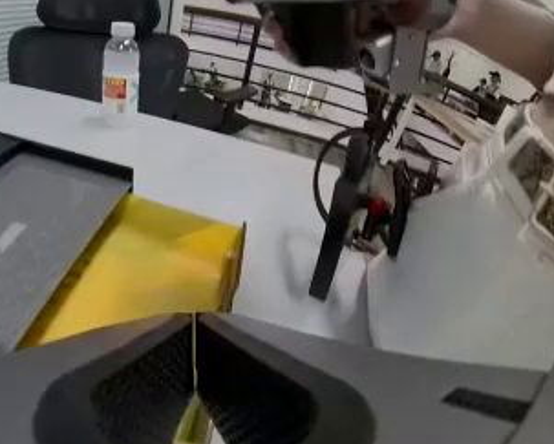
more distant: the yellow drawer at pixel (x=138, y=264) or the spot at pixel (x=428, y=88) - The yellow drawer at pixel (x=138, y=264)
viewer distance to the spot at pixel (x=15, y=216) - 167 millimetres
